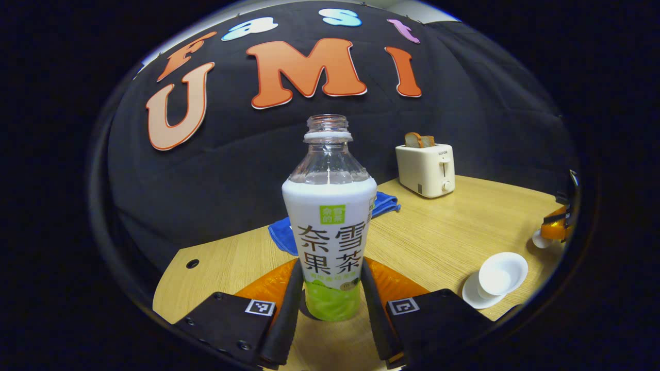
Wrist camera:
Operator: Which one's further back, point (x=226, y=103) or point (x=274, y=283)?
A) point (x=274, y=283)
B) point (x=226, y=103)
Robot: B)
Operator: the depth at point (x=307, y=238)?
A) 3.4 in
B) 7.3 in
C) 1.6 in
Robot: A)
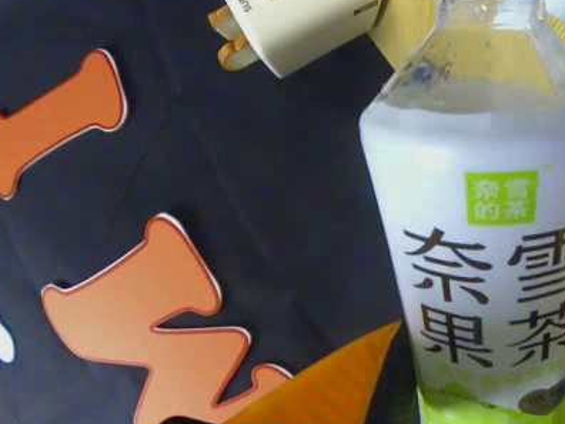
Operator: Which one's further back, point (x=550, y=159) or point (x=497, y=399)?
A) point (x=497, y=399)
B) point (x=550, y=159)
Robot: A)
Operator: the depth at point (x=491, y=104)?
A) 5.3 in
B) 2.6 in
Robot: B)
